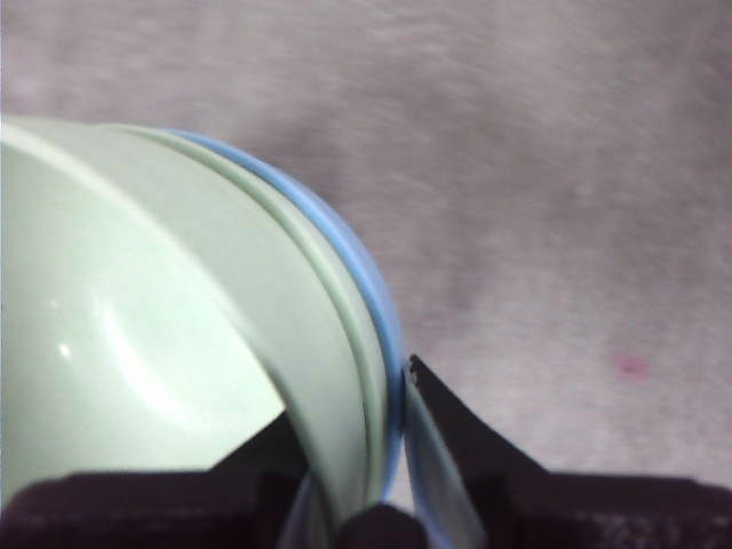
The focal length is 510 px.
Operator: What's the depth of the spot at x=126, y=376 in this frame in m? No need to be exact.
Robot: Close to 0.15 m.
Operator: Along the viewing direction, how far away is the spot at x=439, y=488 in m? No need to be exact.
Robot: It's about 0.09 m away.
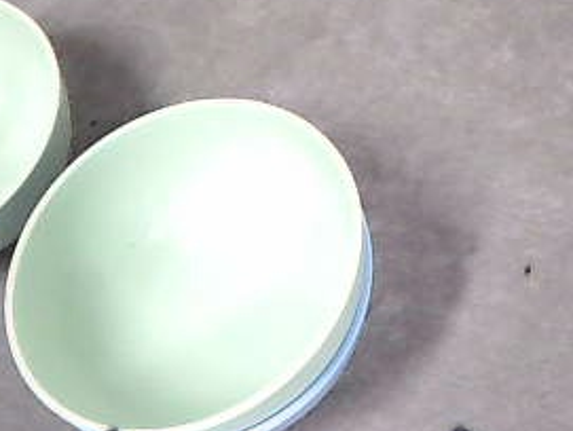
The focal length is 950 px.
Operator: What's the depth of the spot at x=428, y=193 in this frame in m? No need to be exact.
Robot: Close to 0.41 m.
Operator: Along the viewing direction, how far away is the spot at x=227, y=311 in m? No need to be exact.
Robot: It's about 0.39 m away.
